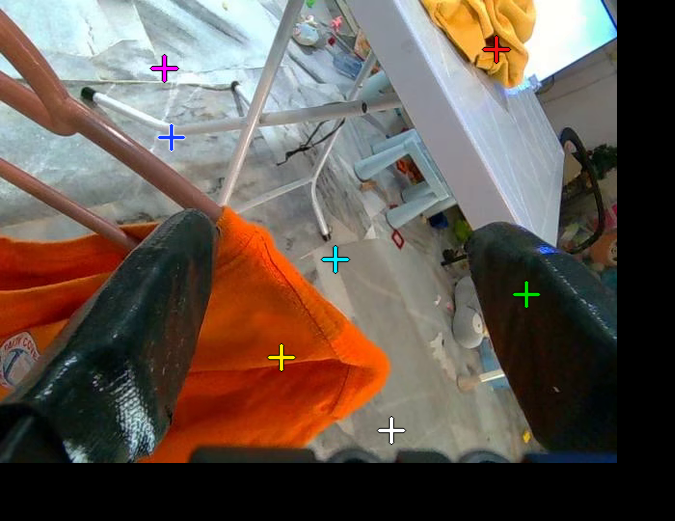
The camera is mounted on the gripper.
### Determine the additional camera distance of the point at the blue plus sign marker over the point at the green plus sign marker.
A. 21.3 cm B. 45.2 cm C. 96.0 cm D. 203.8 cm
C. 96.0 cm

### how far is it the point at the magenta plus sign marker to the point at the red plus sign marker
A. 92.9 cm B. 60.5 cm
A. 92.9 cm

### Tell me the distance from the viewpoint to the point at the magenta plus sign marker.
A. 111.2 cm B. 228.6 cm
A. 111.2 cm

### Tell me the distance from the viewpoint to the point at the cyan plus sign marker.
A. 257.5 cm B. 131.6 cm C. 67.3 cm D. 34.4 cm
B. 131.6 cm

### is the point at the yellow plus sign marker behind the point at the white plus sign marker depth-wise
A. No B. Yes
A. No

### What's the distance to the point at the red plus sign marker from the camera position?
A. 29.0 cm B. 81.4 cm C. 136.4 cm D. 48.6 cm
D. 48.6 cm

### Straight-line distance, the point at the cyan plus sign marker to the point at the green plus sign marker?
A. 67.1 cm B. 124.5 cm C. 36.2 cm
B. 124.5 cm

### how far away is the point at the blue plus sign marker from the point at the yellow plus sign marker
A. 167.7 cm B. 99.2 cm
B. 99.2 cm

